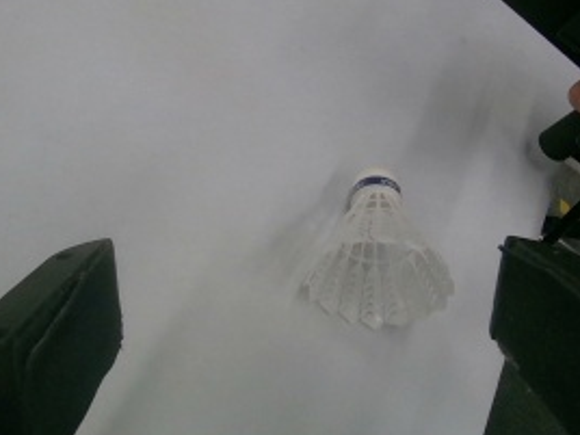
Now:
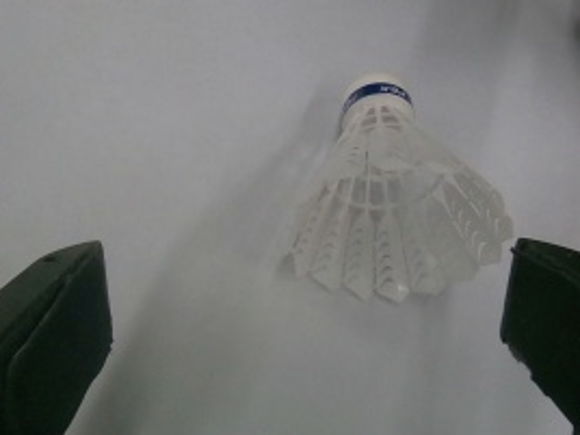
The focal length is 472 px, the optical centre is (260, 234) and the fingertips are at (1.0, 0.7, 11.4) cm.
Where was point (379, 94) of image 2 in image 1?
[379, 184]
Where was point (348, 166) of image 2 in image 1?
[356, 235]
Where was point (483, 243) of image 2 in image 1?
[435, 296]
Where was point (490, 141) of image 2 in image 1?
[452, 223]
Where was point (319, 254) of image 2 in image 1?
[325, 288]
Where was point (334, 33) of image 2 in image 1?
[351, 129]
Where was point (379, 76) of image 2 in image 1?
[381, 171]
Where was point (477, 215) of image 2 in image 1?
[433, 276]
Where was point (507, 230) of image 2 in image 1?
[450, 290]
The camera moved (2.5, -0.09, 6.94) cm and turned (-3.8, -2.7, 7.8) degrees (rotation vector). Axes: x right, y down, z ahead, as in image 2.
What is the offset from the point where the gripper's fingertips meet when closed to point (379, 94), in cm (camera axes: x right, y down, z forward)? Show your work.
In image 1: (379, 184)
Lens distortion: small
Without the rotation = (379, 184) rotated by (3.8, 2.7, -7.8) degrees = (394, 134)
Disparity in y = 134 - 94 = 40 px
Pixels from centre = 134 - 234 = -100 px
Depth = (focal length * move down - pixels from centre * move ahead) / disparity = (472 * (-0.09) - (-100) * 6.94) / 40 = (-42.48 - (-694)) / 40 = 651.52 / 40 = 16.3 cm
Right of the camera = (x - centre x) * depth / focal length = (379 - 260) * 16.3 / 472 = 4.1 cm
Down from the camera = (y - centre y) * depth / focal length = (94 - 234) * 16.3 / 472 = -4.8 cm
From the fingertips = (right, down, depth) - fingertips = (4.1, -4.8, 16.3) - (1.0, 0.7, 11.4) = (3.1, -5.5, 4.9) cm
Is that point where the fingertips would close? no
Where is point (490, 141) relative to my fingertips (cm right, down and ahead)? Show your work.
In image 1: (452, 223)
Lens distortion: small
Without the rotation = (452, 223) rotated by (3.8, 2.7, -7.8) degrees = (474, 163)
Disparity in y = 163 - 141 = 22 px
Pixels from centre = 163 - 234 = -71 px
Depth = (focal length * move down - pixels from centre * move ahead) / disparity = (472 * (-0.09) - (-71) * 6.94) / 22 = (-42.48 - (-492.74)) / 22 = 450.26 / 22 = 20.5 cm
Right of the camera = (x - centre x) * depth / focal length = (490 - 260) * 20.5 / 472 = 10.0 cm
Down from the camera = (y - centre y) * depth / focal length = (141 - 234) * 20.5 / 472 = -4.0 cm
From the fingertips = (right, down, depth) - fingertips = (10.0, -4.0, 20.5) - (1.0, 0.7, 11.4) = (9.0, -4.7, 9.1) cm
Is that point where the fingertips would close? no
